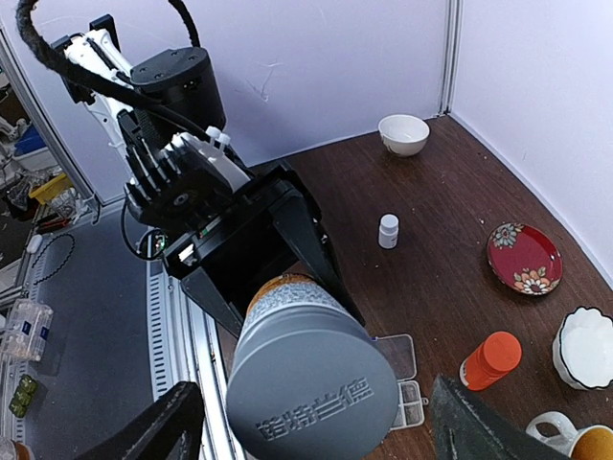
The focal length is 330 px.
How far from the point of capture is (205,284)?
17.2 cm

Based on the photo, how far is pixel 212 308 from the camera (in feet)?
0.553

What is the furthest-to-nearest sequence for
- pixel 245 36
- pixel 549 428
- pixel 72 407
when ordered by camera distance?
pixel 245 36, pixel 72 407, pixel 549 428

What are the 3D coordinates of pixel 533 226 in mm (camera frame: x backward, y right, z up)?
(-551, 451, 1)

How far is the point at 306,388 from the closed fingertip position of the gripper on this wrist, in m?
0.016

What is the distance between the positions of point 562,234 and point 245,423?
0.700 metres

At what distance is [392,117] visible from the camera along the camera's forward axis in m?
0.727

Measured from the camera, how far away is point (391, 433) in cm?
36.7

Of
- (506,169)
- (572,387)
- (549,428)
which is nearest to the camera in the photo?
(549,428)

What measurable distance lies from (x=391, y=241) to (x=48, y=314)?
28.58 inches

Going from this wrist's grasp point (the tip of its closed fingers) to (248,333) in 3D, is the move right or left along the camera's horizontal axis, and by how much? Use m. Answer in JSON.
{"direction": "left", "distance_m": 0.022}

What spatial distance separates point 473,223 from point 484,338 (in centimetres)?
23.4

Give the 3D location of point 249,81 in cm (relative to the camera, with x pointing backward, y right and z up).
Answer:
(-66.7, -13.7, 32.3)

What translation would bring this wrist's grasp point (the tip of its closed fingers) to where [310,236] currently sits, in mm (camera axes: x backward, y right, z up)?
(-78, -2, 50)

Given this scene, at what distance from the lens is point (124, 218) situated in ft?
2.259

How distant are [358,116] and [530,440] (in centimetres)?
84.7

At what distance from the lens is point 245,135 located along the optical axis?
2.492 feet

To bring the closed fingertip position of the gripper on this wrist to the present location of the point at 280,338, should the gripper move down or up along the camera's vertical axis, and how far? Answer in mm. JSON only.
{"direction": "up", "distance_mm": 26}

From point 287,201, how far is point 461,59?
81.1 cm

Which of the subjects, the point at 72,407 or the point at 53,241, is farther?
the point at 53,241

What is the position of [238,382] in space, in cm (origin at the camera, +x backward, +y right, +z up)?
(-7.9, -1.9, -4.2)

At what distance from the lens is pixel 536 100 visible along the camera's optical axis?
0.539 m

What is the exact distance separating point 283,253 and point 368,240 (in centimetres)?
39.9

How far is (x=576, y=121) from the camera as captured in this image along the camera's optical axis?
459 millimetres

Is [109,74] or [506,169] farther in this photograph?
[506,169]

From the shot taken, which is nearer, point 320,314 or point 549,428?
point 320,314

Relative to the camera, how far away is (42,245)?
2.225ft
